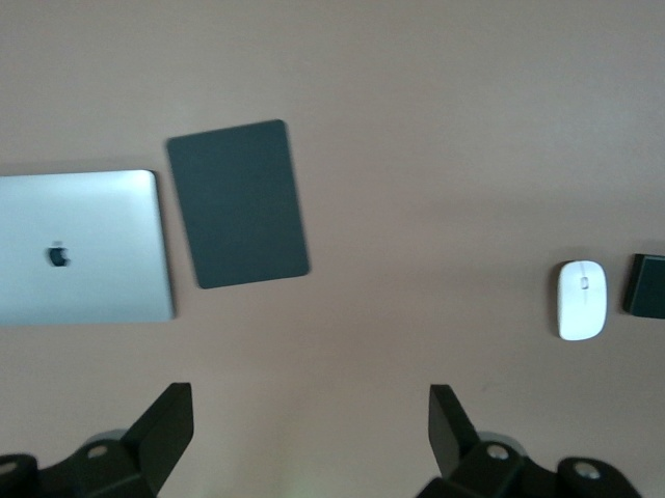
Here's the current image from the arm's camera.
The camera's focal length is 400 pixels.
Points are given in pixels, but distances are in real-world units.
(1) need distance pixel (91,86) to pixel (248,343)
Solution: 39.8cm.
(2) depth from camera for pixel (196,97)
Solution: 50.9cm.
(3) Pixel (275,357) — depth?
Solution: 58.4cm.
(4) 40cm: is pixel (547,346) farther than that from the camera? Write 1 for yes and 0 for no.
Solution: 1
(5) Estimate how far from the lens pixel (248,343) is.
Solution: 58.1cm.
